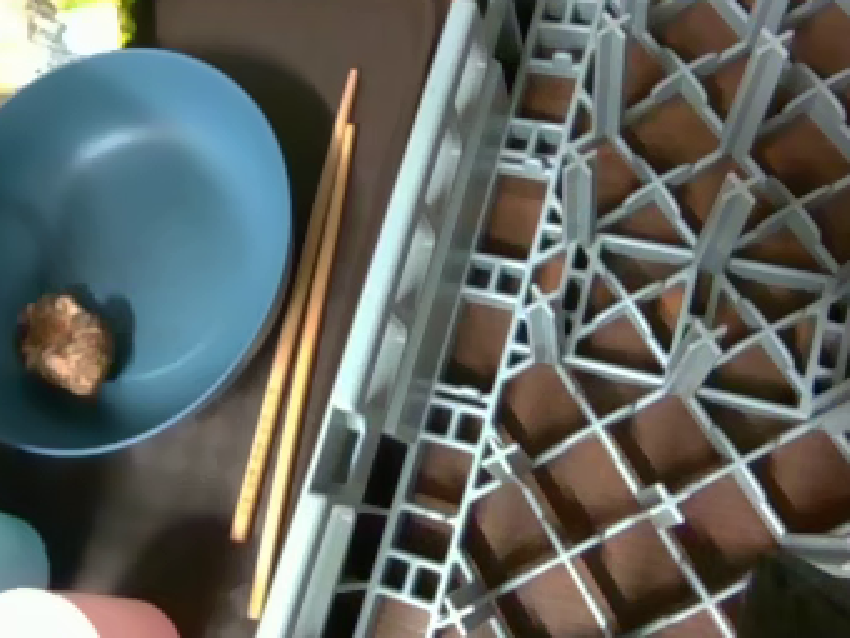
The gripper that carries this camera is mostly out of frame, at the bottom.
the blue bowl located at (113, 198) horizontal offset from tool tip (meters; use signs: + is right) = -0.119
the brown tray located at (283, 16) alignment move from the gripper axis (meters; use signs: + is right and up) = [-0.028, 0.043]
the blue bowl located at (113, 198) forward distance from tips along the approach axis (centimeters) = 35.6
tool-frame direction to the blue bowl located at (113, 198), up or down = down
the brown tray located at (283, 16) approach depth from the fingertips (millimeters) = 399
